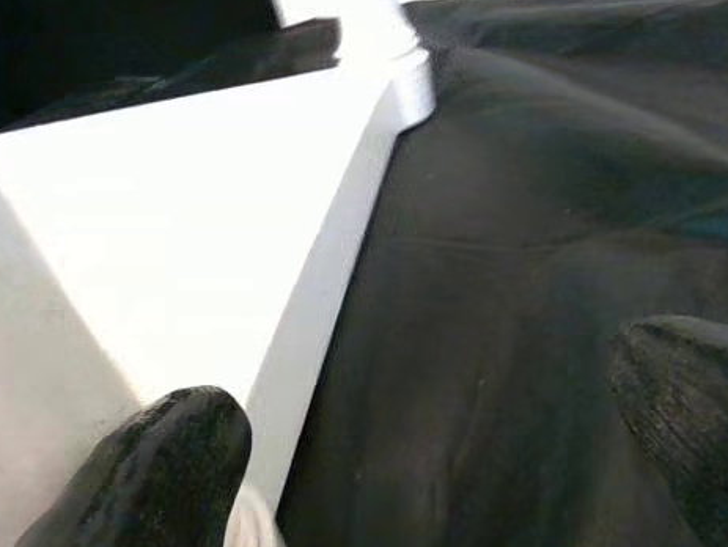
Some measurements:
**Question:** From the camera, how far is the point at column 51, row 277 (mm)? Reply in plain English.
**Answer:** 80 mm from the camera.

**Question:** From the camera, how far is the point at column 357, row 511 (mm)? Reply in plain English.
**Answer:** The depth is 180 mm.

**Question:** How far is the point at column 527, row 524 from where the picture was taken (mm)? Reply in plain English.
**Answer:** That's 162 mm.

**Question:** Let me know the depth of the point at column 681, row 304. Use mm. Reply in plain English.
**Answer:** It's 207 mm away.

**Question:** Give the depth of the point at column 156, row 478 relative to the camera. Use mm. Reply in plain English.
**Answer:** 72 mm.

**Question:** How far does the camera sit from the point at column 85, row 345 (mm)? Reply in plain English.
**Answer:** The depth is 84 mm.

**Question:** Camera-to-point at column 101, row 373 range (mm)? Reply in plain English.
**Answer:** I'd estimate 86 mm.

